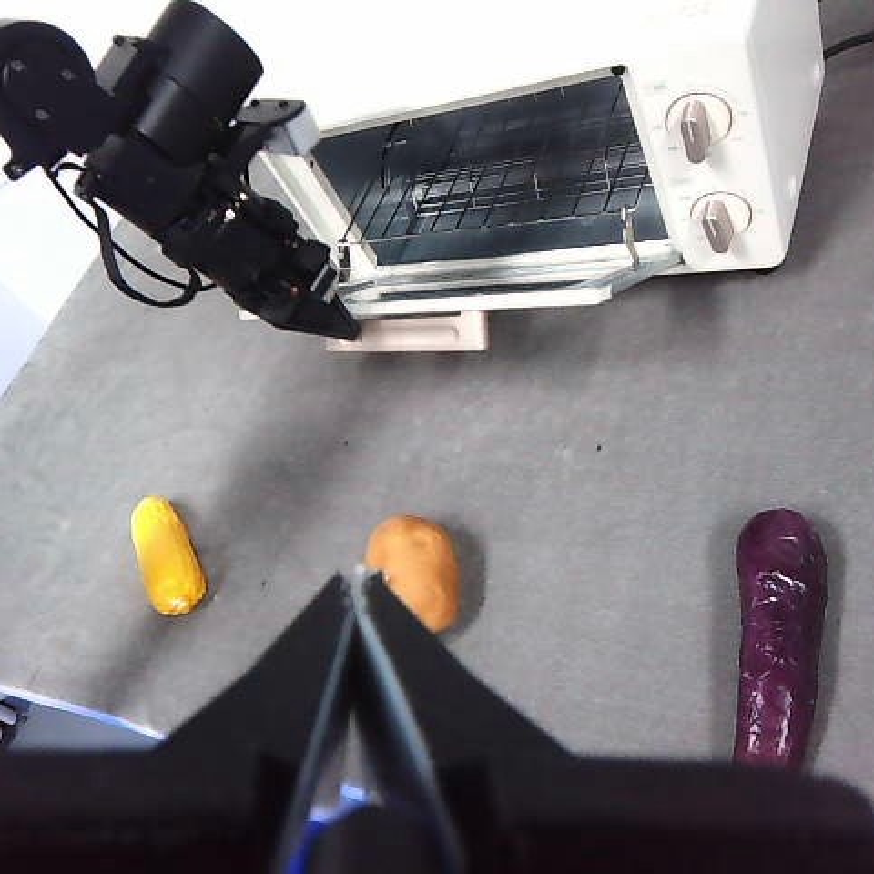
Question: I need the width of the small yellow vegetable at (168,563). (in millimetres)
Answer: Around 43 mm across.

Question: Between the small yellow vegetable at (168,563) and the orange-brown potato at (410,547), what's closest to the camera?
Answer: That's the orange-brown potato.

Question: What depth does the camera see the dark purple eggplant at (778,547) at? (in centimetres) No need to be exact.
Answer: 43 cm.

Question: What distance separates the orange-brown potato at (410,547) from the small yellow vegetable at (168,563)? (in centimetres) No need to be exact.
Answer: It comes to 23 cm.

